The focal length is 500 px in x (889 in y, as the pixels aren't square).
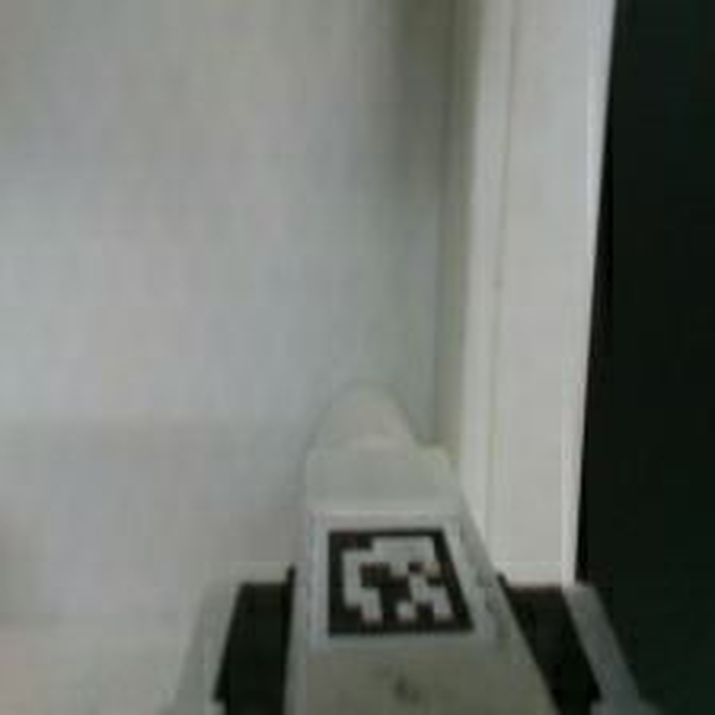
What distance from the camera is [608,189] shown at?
134 millimetres

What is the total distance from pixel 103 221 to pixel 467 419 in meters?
0.09

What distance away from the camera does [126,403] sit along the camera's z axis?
0.13 meters

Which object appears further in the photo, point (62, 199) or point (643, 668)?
point (643, 668)

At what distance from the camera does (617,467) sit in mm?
143

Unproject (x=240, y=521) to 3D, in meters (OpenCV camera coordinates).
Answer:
(-0.033, 0.026, 0.137)

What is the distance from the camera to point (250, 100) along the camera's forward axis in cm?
12.5

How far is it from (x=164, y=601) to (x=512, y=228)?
10.5cm

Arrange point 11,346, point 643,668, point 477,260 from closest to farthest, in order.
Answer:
1. point 477,260
2. point 11,346
3. point 643,668

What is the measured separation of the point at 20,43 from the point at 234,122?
5.1 centimetres

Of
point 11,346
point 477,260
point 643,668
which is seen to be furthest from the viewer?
point 643,668

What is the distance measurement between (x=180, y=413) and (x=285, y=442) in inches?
1.09

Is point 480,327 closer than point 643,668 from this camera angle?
Yes

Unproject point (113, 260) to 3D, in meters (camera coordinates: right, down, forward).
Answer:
(-0.063, -0.013, 0.127)

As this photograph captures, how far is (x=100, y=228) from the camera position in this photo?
0.13m

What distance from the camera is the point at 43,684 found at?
0.12 metres

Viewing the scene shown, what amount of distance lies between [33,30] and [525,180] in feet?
0.38

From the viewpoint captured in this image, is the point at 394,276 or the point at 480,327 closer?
the point at 480,327

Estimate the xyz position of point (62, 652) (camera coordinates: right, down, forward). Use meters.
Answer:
(-0.076, 0.043, 0.128)

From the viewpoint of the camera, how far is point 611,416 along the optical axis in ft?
0.47

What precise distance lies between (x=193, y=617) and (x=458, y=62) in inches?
4.22

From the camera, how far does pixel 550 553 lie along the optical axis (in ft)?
0.38

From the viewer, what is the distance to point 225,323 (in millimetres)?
131
